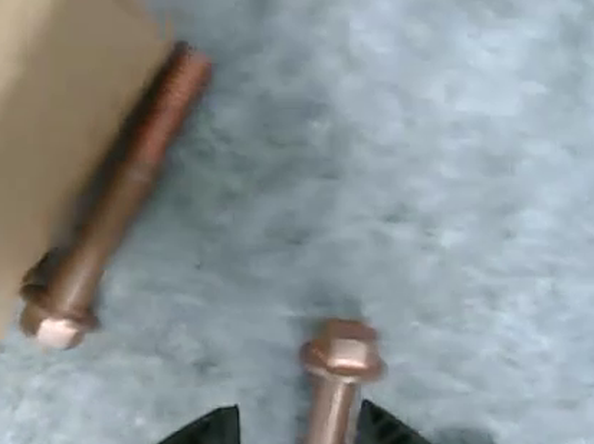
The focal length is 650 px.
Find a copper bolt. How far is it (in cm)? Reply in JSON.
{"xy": [58, 316], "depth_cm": 15.2}
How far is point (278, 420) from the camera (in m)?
0.171
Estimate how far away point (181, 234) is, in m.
0.161
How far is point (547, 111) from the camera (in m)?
0.148
